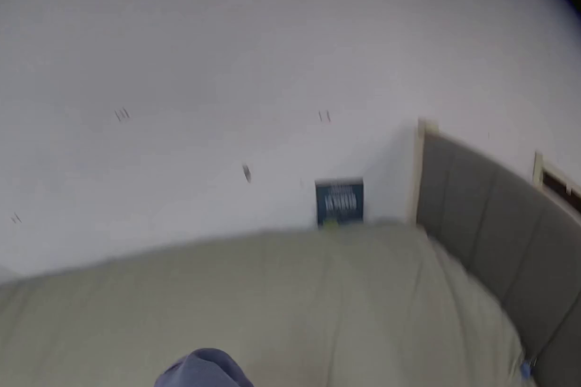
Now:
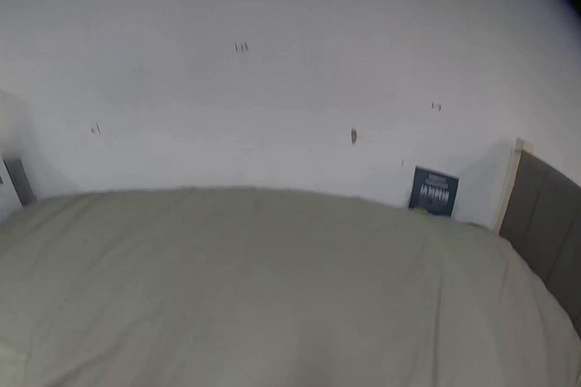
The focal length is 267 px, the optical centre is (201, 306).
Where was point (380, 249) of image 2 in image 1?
[278, 294]
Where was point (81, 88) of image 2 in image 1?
out of view
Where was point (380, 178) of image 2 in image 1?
[282, 205]
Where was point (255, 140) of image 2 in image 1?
[157, 202]
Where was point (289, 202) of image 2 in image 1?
[196, 261]
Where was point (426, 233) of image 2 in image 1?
[329, 255]
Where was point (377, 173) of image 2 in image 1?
[277, 201]
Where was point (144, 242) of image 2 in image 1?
[76, 337]
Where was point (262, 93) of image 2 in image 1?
[152, 157]
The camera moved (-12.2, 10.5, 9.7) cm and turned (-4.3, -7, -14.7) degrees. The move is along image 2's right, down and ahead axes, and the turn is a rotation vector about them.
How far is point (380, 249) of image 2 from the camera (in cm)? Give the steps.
In image 1: (278, 294)
Lens distortion: too large to triangulate
Depth by eye ≈ 47.5 cm
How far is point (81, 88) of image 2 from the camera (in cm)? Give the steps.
In image 1: out of view, so can't triangulate
Depth by eye ≈ 78.4 cm
